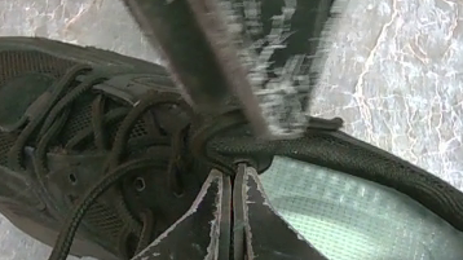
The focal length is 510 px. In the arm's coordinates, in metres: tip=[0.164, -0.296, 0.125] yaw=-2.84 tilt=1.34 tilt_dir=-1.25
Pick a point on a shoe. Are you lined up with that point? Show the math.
Shoe: at (79, 140)
Where the gripper would land if lowered vertically: (257, 255)
Error right in the picture ≈ -0.060 m
Error up in the picture ≈ 0.026 m
Picture right, in the arm's axes = (cos(yaw), sin(yaw)) = (cos(-2.84), sin(-2.84)) = (-0.955, -0.297)
Picture up, in the arm's axes = (-sin(yaw), cos(yaw)) = (0.297, -0.955)
Move = error right × picture right + error up × picture up = -0.060 × (-0.955, -0.297) + 0.026 × (0.297, -0.955) = (0.065, -0.007) m
Goal = tip + move = (0.164, -0.296) + (0.065, -0.007) = (0.229, -0.303) m
Length of the move = √(0.065² + (-0.007)²) = 0.065 m
Lined up (within 0.02 m)? 0.065 ≥ 0.02, so no
